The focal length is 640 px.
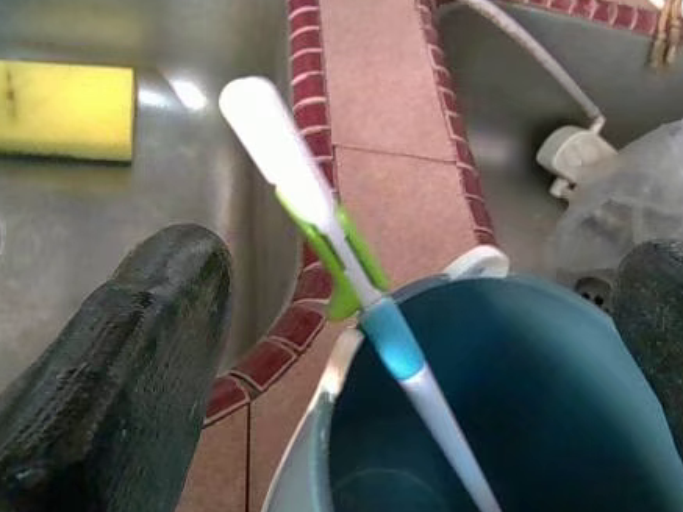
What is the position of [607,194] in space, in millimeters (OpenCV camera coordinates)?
(215, -50, 490)

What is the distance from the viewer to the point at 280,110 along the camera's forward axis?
0.098 metres

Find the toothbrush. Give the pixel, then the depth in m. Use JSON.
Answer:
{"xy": [352, 295], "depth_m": 0.116}

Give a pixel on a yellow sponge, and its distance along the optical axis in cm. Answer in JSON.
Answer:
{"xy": [55, 113], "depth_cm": 43.0}

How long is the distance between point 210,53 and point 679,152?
0.375 meters

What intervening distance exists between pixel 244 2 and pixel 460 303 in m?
0.319

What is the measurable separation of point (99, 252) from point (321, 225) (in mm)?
345

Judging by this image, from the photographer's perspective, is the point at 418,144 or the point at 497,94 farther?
the point at 497,94

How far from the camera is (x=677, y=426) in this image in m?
0.084

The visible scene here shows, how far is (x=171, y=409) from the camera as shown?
77 millimetres

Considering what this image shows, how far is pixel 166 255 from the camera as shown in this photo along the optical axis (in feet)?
0.294

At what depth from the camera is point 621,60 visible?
491 millimetres

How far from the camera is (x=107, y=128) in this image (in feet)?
1.434

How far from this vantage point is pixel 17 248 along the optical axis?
406mm

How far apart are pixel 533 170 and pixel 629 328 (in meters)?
0.484

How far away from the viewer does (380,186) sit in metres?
0.284

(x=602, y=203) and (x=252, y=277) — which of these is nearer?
(x=252, y=277)

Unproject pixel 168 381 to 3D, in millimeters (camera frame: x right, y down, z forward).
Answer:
(-20, 14, 75)

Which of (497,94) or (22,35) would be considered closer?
(22,35)
